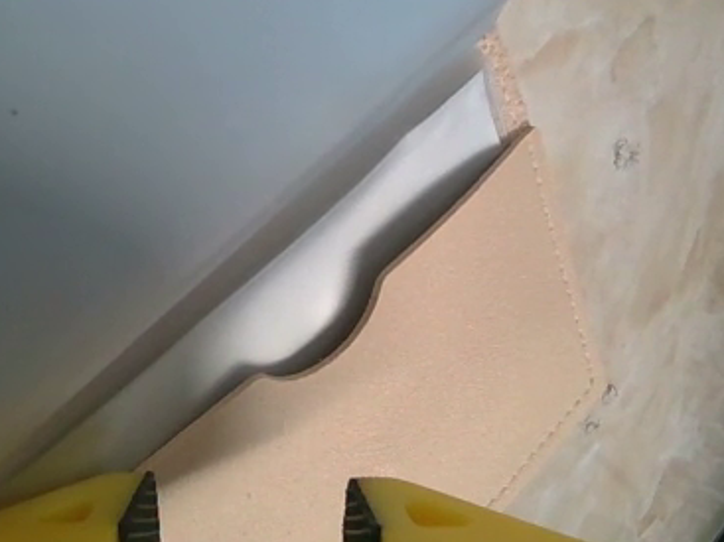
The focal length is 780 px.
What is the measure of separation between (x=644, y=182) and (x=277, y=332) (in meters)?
0.128

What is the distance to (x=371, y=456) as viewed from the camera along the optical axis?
138mm

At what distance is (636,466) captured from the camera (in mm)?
266

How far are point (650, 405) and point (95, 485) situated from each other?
0.213m

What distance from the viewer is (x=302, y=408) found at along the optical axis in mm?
119

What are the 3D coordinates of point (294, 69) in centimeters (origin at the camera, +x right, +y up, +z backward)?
(-0.9, 2.6, -9.8)

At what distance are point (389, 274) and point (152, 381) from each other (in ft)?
0.151

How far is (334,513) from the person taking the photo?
0.134m

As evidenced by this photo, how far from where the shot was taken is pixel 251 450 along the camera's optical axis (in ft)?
0.368

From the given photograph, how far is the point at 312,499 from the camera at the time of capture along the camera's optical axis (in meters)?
0.128

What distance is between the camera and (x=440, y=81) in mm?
124

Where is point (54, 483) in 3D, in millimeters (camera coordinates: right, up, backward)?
(-36, -25, -87)

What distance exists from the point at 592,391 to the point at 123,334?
0.155 m

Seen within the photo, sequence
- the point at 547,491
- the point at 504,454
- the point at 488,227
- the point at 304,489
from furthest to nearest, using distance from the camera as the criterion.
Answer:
1. the point at 547,491
2. the point at 504,454
3. the point at 488,227
4. the point at 304,489

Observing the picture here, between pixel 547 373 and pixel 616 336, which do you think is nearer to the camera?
pixel 547 373

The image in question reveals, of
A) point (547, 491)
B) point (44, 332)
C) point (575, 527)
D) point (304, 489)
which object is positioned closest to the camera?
point (44, 332)

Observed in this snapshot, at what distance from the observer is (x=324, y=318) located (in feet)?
0.384

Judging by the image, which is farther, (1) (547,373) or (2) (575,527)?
(2) (575,527)

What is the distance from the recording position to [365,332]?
0.415 ft

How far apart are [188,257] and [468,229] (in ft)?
0.208

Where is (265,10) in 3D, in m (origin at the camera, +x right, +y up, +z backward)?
(-0.012, 0.031, -0.091)

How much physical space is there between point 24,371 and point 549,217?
0.116 m

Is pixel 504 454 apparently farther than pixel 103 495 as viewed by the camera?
Yes
